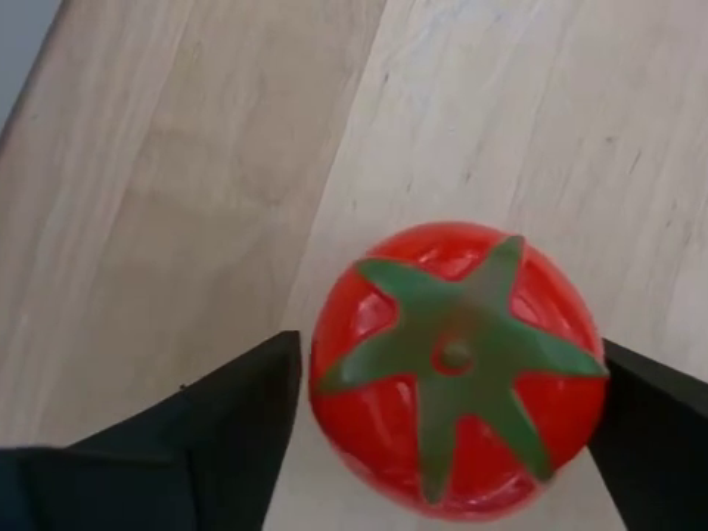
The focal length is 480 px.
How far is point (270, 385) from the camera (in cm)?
8.4
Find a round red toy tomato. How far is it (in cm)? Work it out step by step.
Position in the image: (459, 376)
Edge pixels: (351, 266), (555, 469)
Size in the image = √((555 - 351)² + (469 - 266)²) = 288 px
Actual size ≈ 4.7 cm
Depth = focal length × actual size / size in the image = 480 × 4.7 / 288 = 7.8 cm
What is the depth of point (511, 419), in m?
0.073
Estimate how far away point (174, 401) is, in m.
0.070
